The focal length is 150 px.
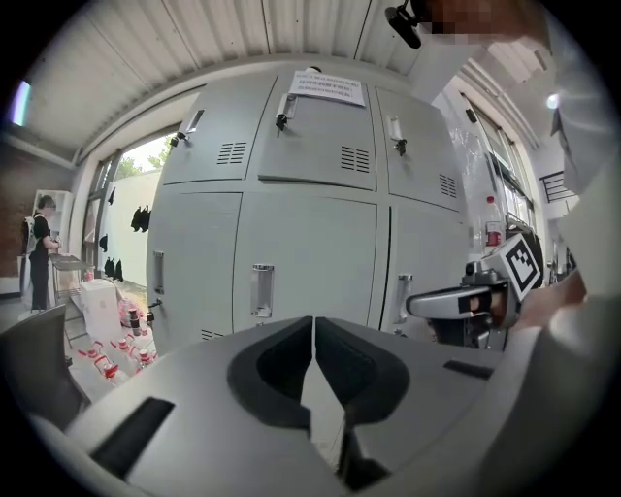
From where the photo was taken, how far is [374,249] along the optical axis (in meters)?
0.291

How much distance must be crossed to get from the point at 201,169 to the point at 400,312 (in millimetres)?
572

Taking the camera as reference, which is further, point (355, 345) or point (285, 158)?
point (285, 158)

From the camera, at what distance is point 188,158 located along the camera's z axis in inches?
10.76

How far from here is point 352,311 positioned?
282 mm

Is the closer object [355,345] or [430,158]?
[355,345]

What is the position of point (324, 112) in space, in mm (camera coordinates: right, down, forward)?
(29, -343, 291)

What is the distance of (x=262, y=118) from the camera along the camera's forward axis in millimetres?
285

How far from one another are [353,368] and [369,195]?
30.8 centimetres

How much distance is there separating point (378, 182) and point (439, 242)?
0.701 ft

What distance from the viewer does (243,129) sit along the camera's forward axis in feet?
0.928

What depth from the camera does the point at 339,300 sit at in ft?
0.922

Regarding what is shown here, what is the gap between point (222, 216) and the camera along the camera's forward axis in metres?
0.274

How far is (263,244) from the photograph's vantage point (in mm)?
276

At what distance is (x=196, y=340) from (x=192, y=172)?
40.5cm

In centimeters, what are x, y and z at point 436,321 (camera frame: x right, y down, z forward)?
(16.2, 9.8, 14.7)

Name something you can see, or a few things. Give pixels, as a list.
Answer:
- person [42,248]

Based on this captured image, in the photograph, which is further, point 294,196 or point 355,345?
point 294,196
